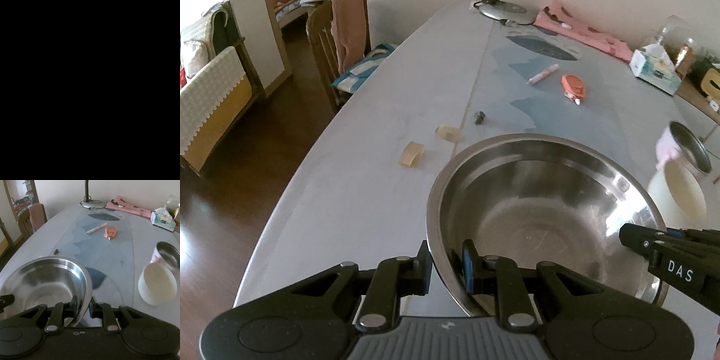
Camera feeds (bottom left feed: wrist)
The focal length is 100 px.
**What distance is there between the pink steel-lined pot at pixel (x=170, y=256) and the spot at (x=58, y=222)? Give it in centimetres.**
~57.1 centimetres

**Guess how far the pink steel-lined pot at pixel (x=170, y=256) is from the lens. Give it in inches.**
It's 11.3 inches away.

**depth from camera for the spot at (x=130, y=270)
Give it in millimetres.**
Roughly 307 millimetres.

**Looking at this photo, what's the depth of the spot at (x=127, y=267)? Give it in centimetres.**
It's 31.4 centimetres away.

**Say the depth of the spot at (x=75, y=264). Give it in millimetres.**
176 millimetres from the camera.

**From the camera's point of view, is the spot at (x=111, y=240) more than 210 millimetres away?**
yes

